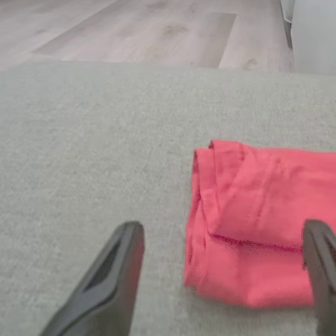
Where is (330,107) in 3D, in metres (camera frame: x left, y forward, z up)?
(-0.129, 0.316, 0.049)

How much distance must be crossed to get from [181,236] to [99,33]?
6.059 ft

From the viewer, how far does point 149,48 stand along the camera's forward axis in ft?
5.61

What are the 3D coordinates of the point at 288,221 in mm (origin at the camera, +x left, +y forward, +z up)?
(-55, 181, -24)

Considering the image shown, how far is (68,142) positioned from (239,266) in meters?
0.16

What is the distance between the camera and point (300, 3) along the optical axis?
1316 mm

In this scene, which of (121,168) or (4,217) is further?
(121,168)

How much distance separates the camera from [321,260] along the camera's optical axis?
8.9 centimetres

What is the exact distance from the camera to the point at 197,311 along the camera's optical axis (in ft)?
0.54

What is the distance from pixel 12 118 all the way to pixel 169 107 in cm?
11.9

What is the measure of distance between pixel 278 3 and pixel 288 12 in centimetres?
92.8

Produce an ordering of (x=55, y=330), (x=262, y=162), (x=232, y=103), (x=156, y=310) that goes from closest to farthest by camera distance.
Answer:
(x=55, y=330), (x=156, y=310), (x=262, y=162), (x=232, y=103)

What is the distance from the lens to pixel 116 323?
3.26 inches

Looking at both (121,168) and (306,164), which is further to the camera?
(121,168)

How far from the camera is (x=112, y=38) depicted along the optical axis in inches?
72.64

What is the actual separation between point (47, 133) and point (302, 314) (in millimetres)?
214

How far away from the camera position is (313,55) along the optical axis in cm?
87.5

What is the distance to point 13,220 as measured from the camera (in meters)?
0.22

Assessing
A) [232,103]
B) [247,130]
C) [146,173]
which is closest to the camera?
[146,173]

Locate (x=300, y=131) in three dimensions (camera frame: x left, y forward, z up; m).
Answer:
(-0.093, 0.281, 0.026)

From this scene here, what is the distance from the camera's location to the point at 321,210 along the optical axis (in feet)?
0.61

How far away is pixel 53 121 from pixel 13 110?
0.05 m

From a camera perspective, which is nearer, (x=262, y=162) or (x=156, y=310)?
(x=156, y=310)
